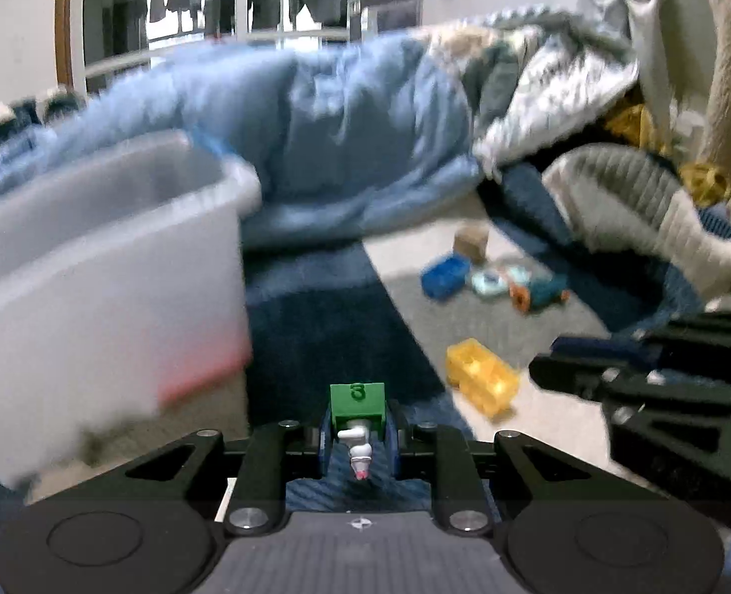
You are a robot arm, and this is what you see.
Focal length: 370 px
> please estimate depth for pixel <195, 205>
around 6.2 inches
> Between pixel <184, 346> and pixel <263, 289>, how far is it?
around 5.3 inches
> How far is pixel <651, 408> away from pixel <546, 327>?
around 7.9 inches
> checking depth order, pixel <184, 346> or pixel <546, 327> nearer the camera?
pixel <184, 346>
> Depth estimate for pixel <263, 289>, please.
around 13.2 inches
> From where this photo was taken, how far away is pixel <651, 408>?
around 3.8 inches
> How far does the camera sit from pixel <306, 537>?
around 2.1 inches
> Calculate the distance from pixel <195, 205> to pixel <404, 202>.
around 11.4 inches
